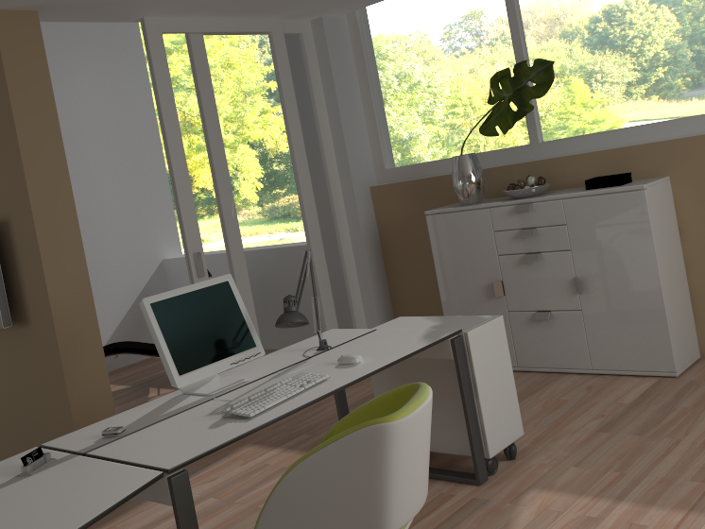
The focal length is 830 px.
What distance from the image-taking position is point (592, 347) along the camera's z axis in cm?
502

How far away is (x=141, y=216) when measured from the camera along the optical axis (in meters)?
8.18

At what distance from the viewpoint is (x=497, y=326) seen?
3902 mm

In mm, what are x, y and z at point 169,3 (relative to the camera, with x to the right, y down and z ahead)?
(-1077, -1537, 4769)

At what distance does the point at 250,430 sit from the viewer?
111 inches

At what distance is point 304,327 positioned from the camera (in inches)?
233

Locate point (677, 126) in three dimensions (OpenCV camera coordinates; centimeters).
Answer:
(190, -81, 486)

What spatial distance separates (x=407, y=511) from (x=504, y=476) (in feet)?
5.08

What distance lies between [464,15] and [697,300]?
7.87 ft

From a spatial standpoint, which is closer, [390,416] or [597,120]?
[390,416]

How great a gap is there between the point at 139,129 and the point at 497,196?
4.12m

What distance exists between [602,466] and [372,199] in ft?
10.2

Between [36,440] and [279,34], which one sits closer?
[36,440]

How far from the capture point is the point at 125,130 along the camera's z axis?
318 inches

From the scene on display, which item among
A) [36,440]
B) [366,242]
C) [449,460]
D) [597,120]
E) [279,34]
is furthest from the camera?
[366,242]

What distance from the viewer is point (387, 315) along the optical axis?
254 inches

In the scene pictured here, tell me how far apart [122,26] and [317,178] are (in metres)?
3.30

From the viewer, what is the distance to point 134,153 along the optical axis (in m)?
8.15

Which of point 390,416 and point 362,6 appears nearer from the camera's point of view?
point 390,416

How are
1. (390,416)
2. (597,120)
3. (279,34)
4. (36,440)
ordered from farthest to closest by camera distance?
(279,34) → (597,120) → (36,440) → (390,416)

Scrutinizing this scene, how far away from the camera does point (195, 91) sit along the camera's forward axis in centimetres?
529

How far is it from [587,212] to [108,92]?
5055mm

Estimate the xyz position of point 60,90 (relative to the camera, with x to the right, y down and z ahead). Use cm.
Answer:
(-272, -162, 758)
